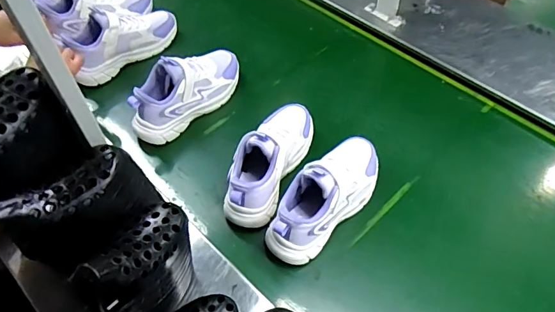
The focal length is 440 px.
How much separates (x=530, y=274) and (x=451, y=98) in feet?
1.174

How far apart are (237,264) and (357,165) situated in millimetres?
241

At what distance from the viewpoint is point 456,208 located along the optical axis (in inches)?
27.96

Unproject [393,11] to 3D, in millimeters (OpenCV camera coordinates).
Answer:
(244, -302, 930)

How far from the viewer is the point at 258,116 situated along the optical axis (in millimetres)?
842

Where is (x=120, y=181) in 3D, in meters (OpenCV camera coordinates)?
(-0.181, 0.029, 0.499)

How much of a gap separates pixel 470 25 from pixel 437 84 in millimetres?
174

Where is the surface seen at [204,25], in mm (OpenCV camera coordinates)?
(-165, -296, 994)

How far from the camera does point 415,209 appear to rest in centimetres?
71.2

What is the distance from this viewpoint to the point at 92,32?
850 mm

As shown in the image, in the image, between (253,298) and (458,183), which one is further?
(458,183)

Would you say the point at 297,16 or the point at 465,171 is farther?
the point at 297,16

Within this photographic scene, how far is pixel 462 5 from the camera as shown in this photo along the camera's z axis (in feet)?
3.226

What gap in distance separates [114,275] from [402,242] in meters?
0.433

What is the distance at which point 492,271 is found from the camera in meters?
0.636

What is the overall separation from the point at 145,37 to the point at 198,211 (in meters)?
0.406

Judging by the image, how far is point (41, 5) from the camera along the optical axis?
886 mm

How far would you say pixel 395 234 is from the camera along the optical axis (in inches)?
26.87

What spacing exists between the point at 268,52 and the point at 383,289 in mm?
539

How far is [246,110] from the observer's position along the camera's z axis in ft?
2.786

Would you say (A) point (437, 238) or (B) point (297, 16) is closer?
(A) point (437, 238)

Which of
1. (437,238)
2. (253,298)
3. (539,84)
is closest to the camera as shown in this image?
(253,298)

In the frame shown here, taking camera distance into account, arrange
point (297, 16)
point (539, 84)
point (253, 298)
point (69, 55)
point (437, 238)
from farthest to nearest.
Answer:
point (297, 16) > point (539, 84) > point (69, 55) > point (437, 238) > point (253, 298)
